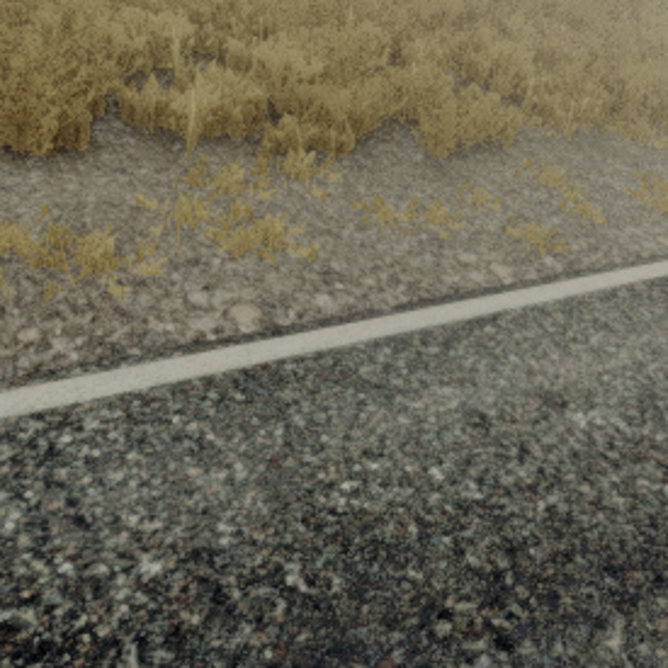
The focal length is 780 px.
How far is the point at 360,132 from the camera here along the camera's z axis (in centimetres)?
636

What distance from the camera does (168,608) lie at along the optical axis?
3104mm

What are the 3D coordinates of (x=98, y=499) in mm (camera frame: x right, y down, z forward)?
(-915, 653, 3409)

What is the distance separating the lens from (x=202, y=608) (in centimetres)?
312

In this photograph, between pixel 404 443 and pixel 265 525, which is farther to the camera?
pixel 404 443

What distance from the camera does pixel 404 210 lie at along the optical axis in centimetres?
591

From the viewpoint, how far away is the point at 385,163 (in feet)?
20.8

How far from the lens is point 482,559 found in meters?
3.50

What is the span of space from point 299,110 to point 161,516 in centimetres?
380

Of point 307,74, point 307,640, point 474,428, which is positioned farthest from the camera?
point 307,74

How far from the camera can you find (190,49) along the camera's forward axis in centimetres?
727

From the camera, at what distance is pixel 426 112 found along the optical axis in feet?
21.2

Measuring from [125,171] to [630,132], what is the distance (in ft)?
18.1

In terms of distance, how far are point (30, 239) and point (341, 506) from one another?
7.78ft

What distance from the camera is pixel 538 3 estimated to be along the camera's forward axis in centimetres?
1026

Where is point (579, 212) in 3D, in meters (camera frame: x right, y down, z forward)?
(2.17, -1.07, 6.51)

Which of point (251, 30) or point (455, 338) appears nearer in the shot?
point (455, 338)

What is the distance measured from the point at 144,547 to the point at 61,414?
799mm

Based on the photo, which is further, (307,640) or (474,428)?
(474,428)

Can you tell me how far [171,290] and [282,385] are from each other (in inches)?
40.2

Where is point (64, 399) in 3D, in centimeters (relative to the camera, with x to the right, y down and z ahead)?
(-117, 28, 378)

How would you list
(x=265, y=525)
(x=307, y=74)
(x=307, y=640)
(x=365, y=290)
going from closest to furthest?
(x=307, y=640)
(x=265, y=525)
(x=365, y=290)
(x=307, y=74)

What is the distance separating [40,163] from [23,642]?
10.8 ft
